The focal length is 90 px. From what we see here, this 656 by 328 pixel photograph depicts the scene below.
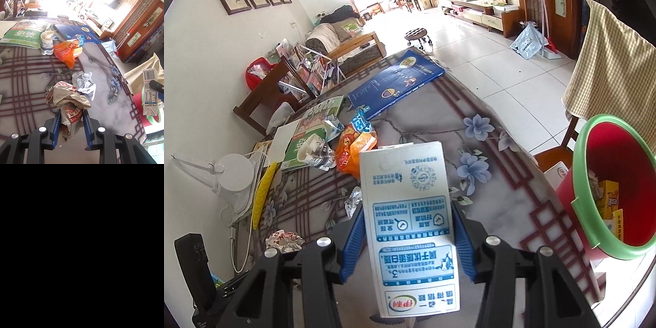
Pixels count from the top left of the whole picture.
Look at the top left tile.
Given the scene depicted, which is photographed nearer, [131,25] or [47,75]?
[47,75]

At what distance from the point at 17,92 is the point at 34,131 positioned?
181 millimetres

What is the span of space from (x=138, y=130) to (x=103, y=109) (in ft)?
0.731

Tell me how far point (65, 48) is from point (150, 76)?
0.911 ft

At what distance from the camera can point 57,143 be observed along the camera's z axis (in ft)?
0.577

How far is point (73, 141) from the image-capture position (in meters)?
0.194

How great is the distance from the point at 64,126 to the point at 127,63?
285.6cm

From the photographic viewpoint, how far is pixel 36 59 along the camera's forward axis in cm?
27.2

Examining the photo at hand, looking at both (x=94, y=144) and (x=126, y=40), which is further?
(x=126, y=40)

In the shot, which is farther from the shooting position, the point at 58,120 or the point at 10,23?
the point at 10,23

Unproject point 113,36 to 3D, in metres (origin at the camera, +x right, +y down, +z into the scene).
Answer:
(0.958, -1.371, 2.391)

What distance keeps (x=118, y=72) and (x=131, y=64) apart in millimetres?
2655

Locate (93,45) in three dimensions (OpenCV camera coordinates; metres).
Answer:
(0.068, -0.207, 0.488)

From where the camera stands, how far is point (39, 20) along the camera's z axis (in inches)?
16.84

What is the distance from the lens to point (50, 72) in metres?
0.271

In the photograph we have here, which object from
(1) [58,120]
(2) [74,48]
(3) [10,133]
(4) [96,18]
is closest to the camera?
(1) [58,120]

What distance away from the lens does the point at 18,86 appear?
0.662 feet

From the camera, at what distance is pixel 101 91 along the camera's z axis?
32.5 cm

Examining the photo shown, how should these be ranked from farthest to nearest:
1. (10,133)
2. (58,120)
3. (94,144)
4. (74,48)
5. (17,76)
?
(74,48) > (17,76) > (10,133) > (58,120) > (94,144)

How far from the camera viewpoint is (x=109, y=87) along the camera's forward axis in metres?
0.357

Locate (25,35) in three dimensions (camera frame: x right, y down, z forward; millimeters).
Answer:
(-225, -202, 293)

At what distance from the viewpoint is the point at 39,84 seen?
234 millimetres

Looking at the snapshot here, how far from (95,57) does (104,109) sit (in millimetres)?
249
